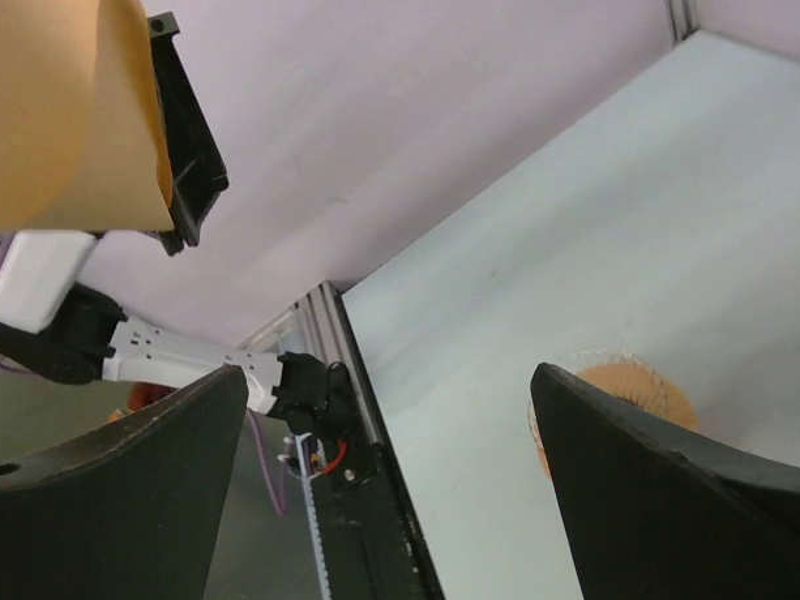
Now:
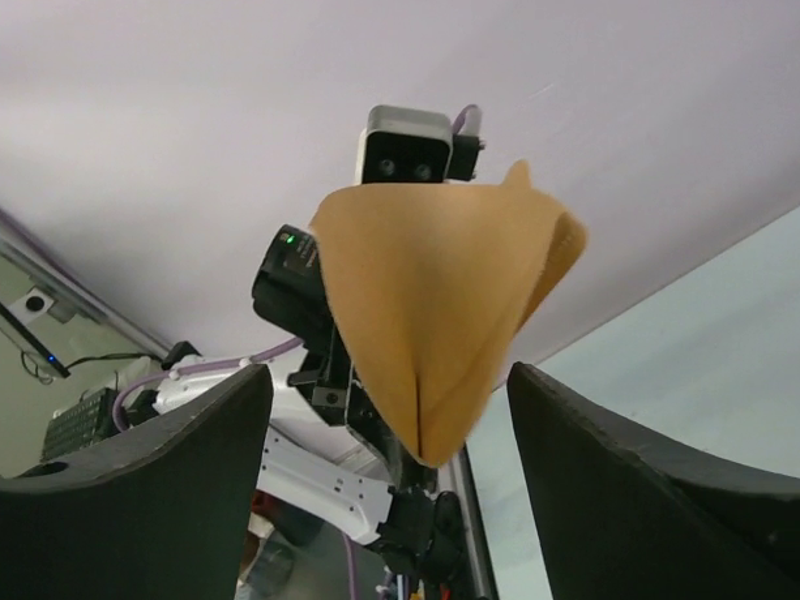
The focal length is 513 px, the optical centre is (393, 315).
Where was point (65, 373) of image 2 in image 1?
out of view
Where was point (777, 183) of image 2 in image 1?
[605, 70]
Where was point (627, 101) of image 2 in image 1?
out of view
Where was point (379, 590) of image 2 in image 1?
[281, 458]
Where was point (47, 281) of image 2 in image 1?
out of view
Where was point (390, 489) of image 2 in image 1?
[280, 358]
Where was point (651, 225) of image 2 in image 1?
[505, 107]
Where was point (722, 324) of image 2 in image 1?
[563, 192]
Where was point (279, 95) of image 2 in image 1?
out of view
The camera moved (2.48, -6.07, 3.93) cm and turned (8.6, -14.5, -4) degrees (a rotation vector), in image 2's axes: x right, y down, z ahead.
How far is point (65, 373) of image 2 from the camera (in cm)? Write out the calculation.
Match in image 1: out of view, so can't triangulate
Depth: about 65.9 cm
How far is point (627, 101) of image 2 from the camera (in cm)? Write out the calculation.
Match in image 1: out of view, so can't triangulate
Depth: about 65.6 cm
